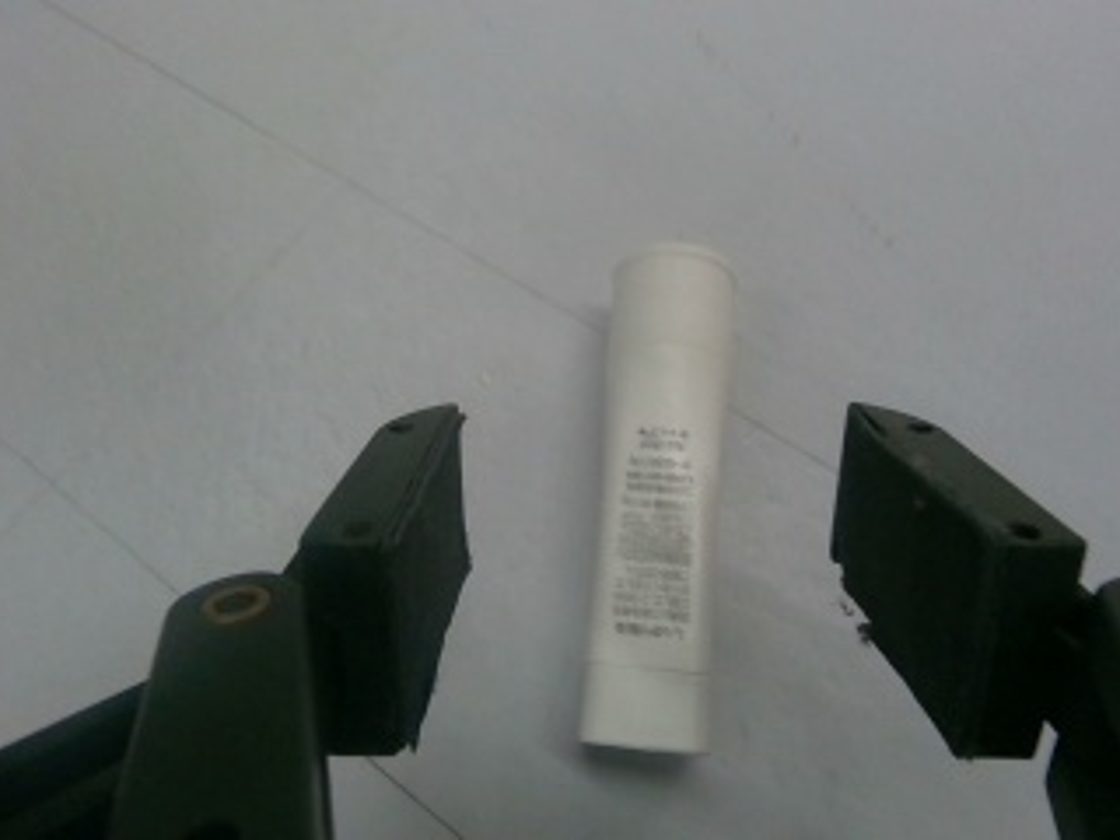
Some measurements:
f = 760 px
- In the real world, how long is the white tube near x=656, y=502? (in inches) Tell me briefly.
- It's 3.5 inches long.
- To grasp the white tube near x=656, y=502, what opening width is needed? (in inches) Tell me briefly.
- Looks like 0.7 inches.
- Quick one: depth of the white tube near x=656, y=502? (in inches) Tell me briefly.
- 5.0 inches, roughly.
